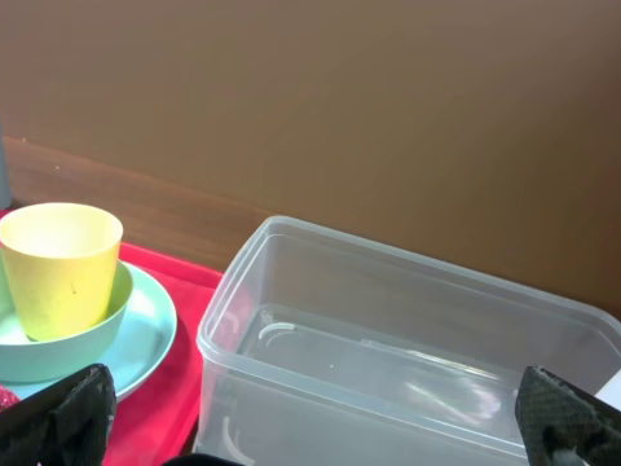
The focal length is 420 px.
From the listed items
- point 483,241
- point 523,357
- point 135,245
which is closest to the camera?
point 523,357

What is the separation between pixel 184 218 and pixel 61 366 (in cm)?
30.0

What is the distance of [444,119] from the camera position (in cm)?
55.6

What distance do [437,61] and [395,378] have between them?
38.8 centimetres

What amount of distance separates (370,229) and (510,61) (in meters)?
0.287

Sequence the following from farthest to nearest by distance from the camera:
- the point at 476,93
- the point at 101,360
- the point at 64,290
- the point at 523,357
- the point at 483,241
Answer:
the point at 483,241, the point at 476,93, the point at 523,357, the point at 101,360, the point at 64,290

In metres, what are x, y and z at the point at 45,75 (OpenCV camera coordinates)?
(-0.373, -0.222, 0.591)

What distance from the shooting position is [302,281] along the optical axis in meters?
0.387

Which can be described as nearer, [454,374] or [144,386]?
[144,386]

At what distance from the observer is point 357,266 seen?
37.1 centimetres

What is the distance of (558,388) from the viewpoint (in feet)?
0.263

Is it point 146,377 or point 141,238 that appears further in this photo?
point 141,238

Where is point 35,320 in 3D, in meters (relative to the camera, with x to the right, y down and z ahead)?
(-0.185, 0.059, 0.283)

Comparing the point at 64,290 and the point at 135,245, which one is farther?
the point at 135,245

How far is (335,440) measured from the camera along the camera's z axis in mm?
223

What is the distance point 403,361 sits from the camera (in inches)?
15.40

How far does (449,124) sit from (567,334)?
304 millimetres

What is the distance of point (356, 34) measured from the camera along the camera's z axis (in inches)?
20.60

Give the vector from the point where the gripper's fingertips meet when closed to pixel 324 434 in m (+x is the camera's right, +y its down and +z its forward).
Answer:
(0.006, 0.072, 0.127)

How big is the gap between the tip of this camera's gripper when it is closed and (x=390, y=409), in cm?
13.5

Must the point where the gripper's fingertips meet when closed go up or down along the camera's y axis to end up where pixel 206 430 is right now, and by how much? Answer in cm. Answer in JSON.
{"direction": "down", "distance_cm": 7.9}

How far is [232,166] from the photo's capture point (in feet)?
2.022

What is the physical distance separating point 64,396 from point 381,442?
0.595 ft

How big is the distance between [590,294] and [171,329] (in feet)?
2.031

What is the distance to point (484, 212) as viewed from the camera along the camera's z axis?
1.976 ft

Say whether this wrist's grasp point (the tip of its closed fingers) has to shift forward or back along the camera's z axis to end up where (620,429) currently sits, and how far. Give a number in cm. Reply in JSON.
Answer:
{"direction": "back", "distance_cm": 3.0}

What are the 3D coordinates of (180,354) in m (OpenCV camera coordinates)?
(-0.103, 0.096, 0.333)
